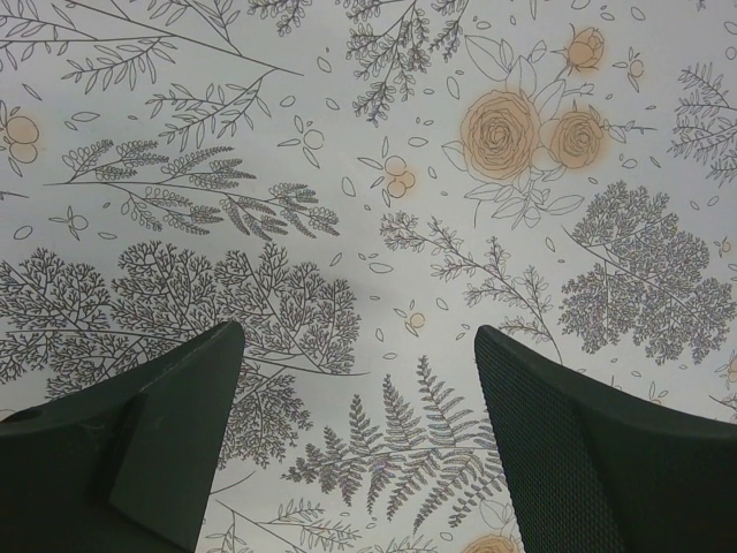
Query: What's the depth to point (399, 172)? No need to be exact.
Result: 20 cm
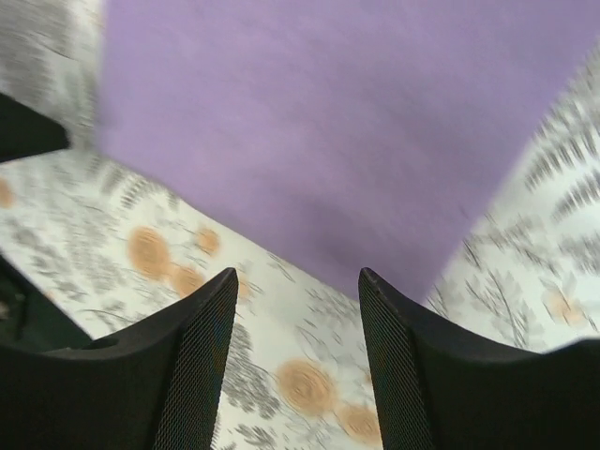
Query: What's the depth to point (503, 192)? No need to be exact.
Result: 17 cm
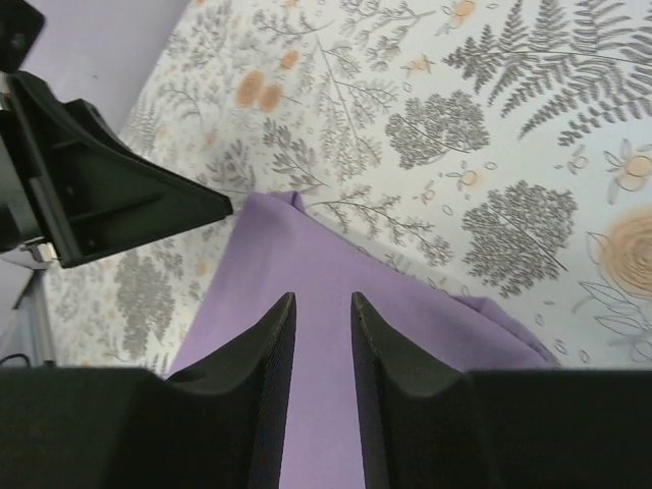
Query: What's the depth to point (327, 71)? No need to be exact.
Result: 34 cm
